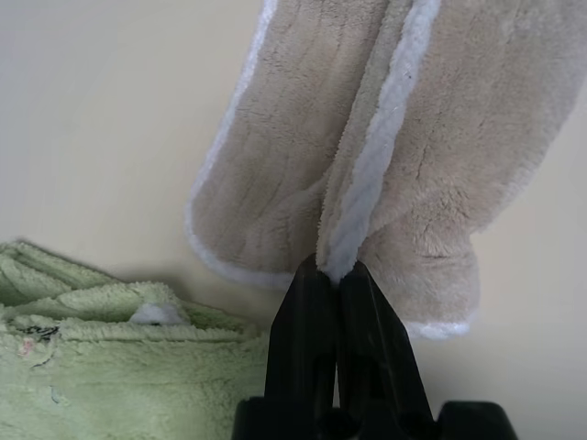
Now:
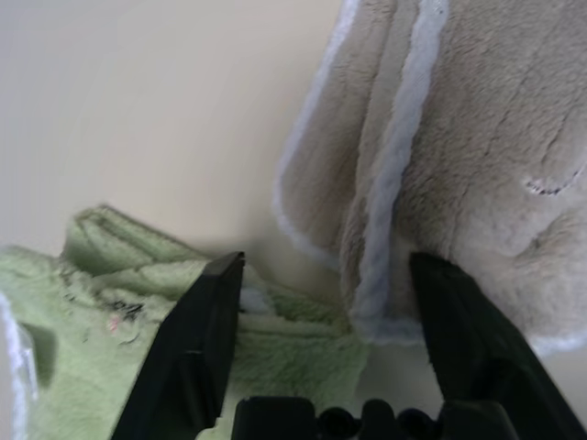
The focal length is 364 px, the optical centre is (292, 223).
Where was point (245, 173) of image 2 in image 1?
[162, 202]
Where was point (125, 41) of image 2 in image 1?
[47, 83]
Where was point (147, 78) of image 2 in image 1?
[69, 116]
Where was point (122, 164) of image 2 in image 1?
[41, 197]
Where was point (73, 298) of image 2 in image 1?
out of view
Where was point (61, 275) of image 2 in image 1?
out of view
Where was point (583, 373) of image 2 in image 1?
[443, 351]
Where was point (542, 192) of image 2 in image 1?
moved
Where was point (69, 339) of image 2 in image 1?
out of view
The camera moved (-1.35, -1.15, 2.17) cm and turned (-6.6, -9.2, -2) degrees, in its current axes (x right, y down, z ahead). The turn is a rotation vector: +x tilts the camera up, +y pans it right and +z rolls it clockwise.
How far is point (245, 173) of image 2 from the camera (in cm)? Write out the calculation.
Same point in image 1: (162, 202)
Lens distortion: small
Without the rotation = (162, 202) rotated by (6.6, 9.2, 2) degrees = (225, 158)
Shift in x = 225 - 245 = -20 px
Pixels from centre = 225 - 292 = -67 px
Depth = (focal length * move right - pixels from centre * move ahead) / shift = (364 * (-1.35) - (-67) * 2.17) / (-20) = (-491.4 - (-145.39)) / (-20) = -346.01 / (-20) = 17.3 cm
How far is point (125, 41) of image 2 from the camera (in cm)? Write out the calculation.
Same point in image 1: (47, 83)
Lens distortion: small
Without the rotation = (47, 83) rotated by (6.6, 9.2, 2) degrees = (120, 40)
Shift in x = 120 - 125 = -5 px, too small to triangulate
Depth ≈ 20.5 cm
